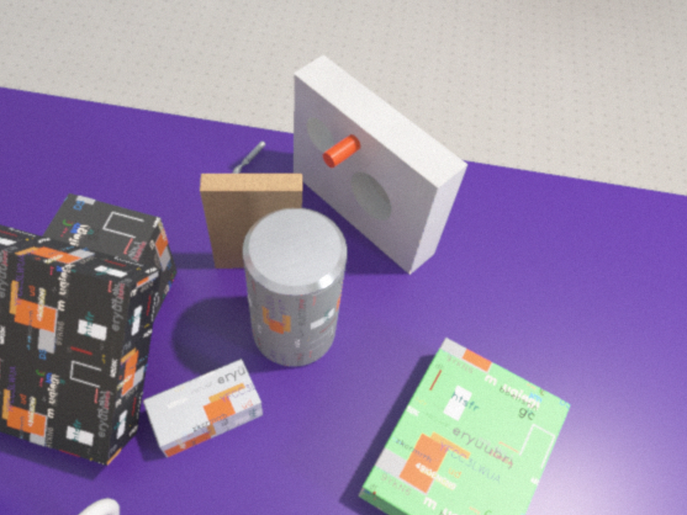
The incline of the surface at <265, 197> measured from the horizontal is 90 degrees.
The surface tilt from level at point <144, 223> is 0 degrees.
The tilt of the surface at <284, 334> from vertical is 0 degrees.
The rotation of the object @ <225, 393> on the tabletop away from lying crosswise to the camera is 27 degrees.
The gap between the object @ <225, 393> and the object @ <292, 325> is 2.1 cm.
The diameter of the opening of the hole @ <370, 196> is 4.5 cm.
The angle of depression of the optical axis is 57 degrees.
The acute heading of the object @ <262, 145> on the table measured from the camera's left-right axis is 58 degrees.
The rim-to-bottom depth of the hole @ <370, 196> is 2.0 cm.
